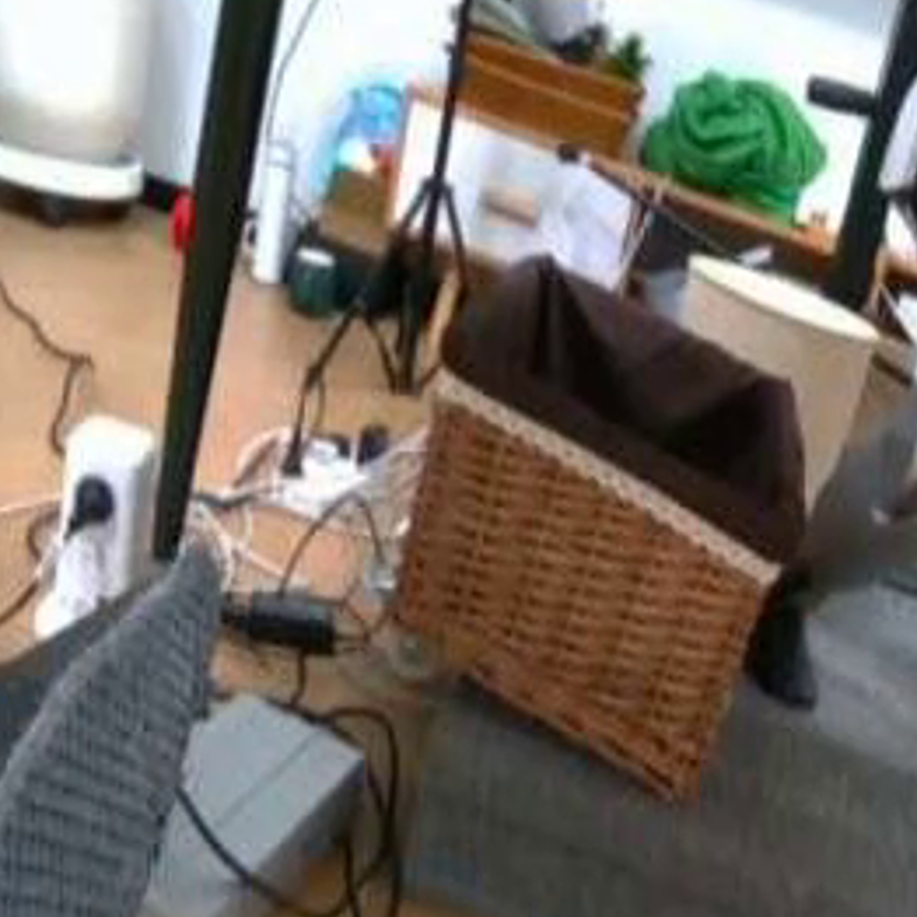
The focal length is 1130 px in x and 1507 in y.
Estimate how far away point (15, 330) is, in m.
1.763
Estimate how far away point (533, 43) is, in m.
2.253
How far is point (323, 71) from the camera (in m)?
2.576
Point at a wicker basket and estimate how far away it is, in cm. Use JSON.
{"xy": [575, 589], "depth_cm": 95.9}
